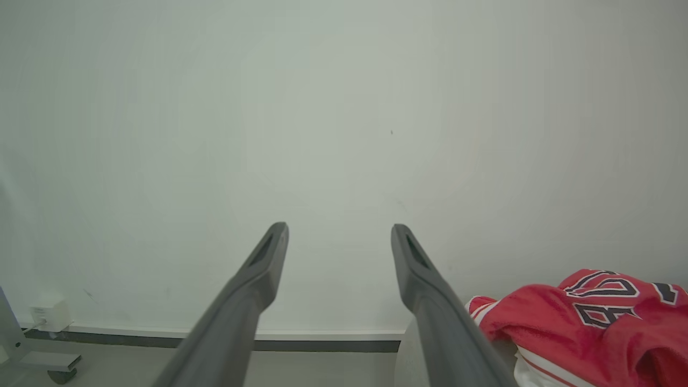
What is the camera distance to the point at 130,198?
638 millimetres

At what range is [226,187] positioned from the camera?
0.618 meters

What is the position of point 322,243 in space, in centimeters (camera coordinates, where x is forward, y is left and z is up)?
(64.8, 5.4, -7.0)

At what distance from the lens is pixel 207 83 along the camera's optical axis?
1.813 ft

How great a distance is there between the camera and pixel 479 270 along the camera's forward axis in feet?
2.118

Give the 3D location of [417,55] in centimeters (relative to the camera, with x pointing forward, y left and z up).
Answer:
(51.4, -14.6, 31.9)

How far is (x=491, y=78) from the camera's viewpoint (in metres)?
0.516

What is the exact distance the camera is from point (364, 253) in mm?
650

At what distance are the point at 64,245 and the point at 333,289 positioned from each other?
756 mm

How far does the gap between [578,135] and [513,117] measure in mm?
147

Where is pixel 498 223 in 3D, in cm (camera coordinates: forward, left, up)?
(60.6, -36.0, -2.0)

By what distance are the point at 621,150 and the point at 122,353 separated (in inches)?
54.72

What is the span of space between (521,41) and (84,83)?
3.098ft

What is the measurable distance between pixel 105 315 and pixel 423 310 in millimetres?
1038

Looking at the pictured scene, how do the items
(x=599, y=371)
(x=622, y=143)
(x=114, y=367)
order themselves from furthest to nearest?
(x=114, y=367) → (x=622, y=143) → (x=599, y=371)

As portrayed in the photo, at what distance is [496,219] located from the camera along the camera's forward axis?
604 millimetres

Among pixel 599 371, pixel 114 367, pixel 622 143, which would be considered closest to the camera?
pixel 599 371

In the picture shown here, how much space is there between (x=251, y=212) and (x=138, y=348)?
58.6 centimetres

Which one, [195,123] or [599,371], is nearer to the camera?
[599,371]

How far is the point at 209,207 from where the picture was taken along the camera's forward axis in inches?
24.97

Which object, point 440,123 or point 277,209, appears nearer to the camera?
point 440,123

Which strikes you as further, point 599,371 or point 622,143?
point 622,143

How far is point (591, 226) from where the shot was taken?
0.592 metres
